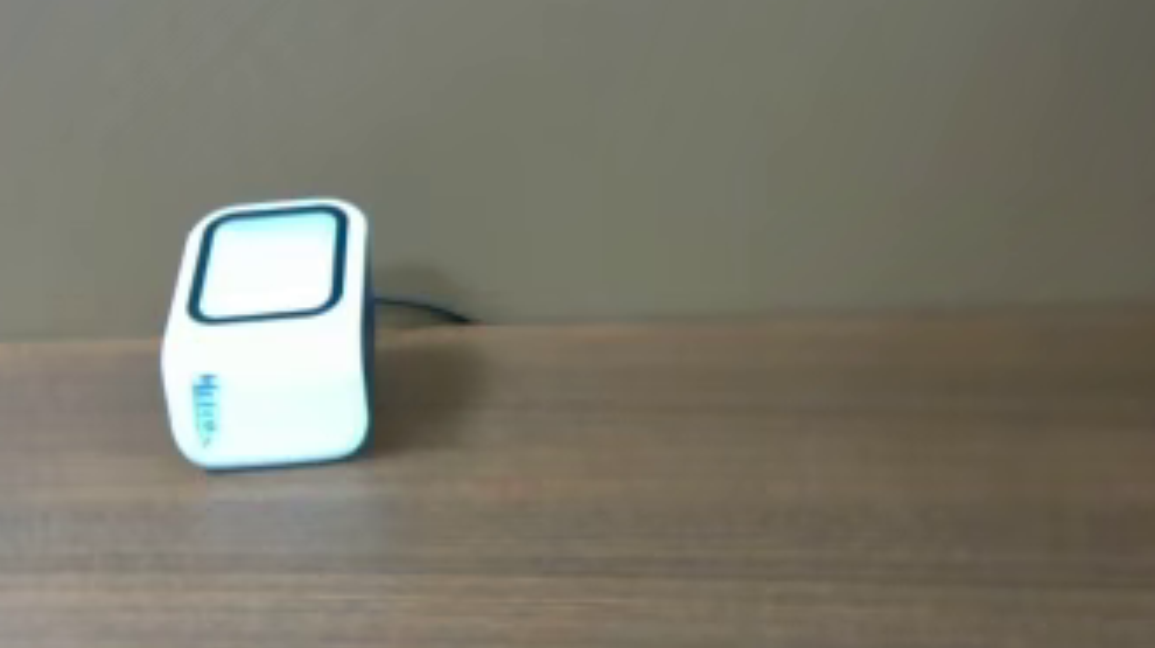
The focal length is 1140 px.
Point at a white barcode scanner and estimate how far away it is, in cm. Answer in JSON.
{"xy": [267, 338], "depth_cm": 50.2}
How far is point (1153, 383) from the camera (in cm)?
52.7
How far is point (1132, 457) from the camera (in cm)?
47.3
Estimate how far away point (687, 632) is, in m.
0.40
